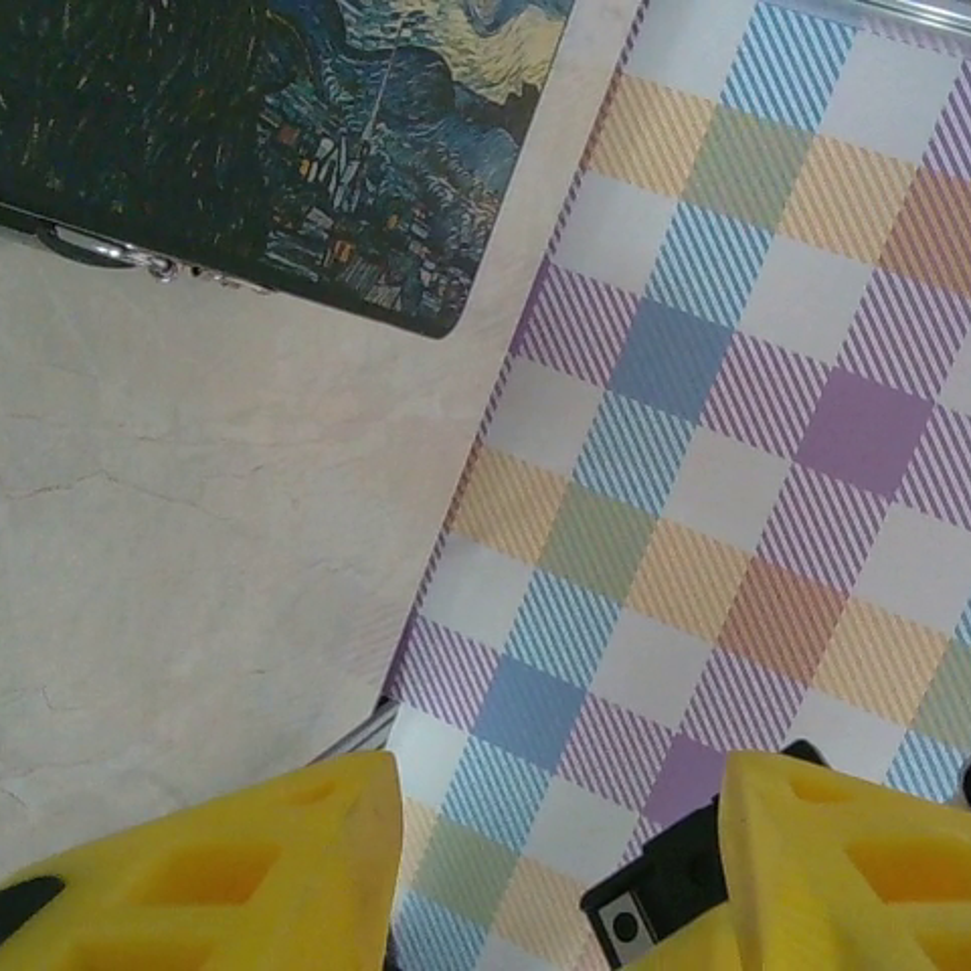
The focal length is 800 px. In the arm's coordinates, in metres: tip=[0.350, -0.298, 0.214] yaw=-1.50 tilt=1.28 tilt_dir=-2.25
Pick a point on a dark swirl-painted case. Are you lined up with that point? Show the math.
Dark swirl-painted case: pixel (221, 142)
Where the gripper would land if lowered vertically: left of the picture
Error right in the picture ≈ 0.082 m
Error up in the picture ≈ -0.012 m
Picture right, in the arm's axes = (cos(yaw), sin(yaw)) = (cos(-1.50), sin(-1.50)) = (0.071, -0.997)
Picture up, in the arm's axes = (-sin(yaw), cos(yaw)) = (0.997, 0.071)
Move = error right × picture right + error up × picture up = 0.082 × (0.071, -0.997) + (-0.012) × (0.997, 0.071) = (-0.006, -0.083) m
Goal = tip + move = (0.350, -0.298) + (-0.006, -0.083) = (0.344, -0.381) m
Distance to move = √((-0.006)² + (-0.083)²) = 0.083 m
Lined up (within 0.02 m)? 0.083 ≥ 0.02, so no
